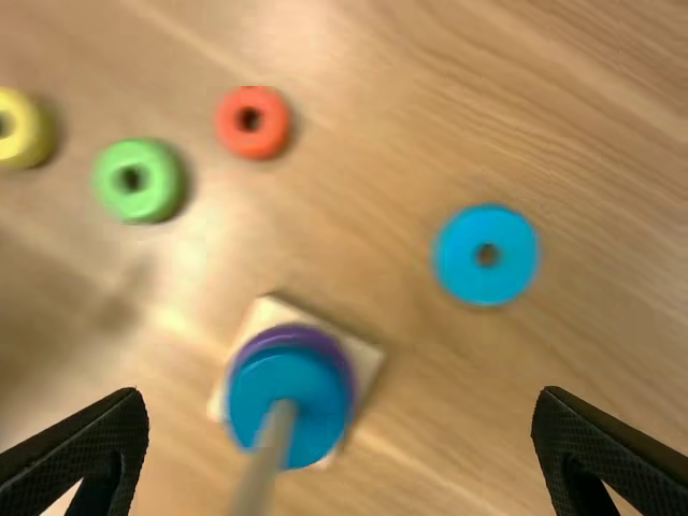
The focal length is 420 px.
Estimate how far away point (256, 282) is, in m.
0.27
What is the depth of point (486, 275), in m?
0.25
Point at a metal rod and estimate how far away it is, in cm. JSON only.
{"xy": [256, 486], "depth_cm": 15.2}
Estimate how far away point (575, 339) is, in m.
0.27
